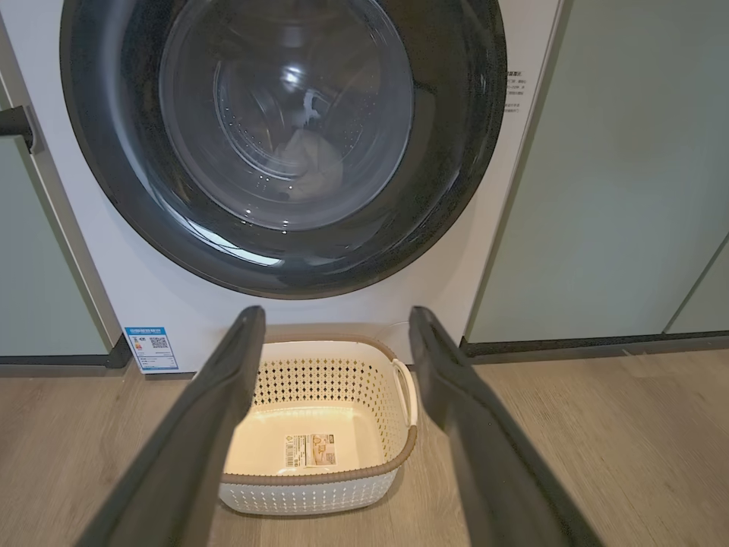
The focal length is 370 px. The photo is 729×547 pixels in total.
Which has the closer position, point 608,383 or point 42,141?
point 42,141

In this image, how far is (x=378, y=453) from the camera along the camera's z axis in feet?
1.966

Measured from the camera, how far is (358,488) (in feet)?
1.536

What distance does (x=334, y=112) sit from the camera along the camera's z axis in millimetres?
454

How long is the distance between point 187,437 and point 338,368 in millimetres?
600

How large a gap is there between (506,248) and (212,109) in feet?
1.518

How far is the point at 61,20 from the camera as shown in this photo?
0.333 m

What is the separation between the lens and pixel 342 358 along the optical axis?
0.638 meters

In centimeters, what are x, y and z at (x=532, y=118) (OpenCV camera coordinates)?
(21.0, -19.4, 47.2)

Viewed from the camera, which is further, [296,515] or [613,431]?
[613,431]

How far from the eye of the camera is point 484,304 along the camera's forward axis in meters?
0.661

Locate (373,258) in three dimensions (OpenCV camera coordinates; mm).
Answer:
(13, -19, 519)

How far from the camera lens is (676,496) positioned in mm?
590

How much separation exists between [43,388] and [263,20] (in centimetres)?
79.0

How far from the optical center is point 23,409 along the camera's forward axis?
2.132 feet

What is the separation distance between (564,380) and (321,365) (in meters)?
0.499

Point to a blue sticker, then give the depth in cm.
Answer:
(153, 348), 64.6 cm
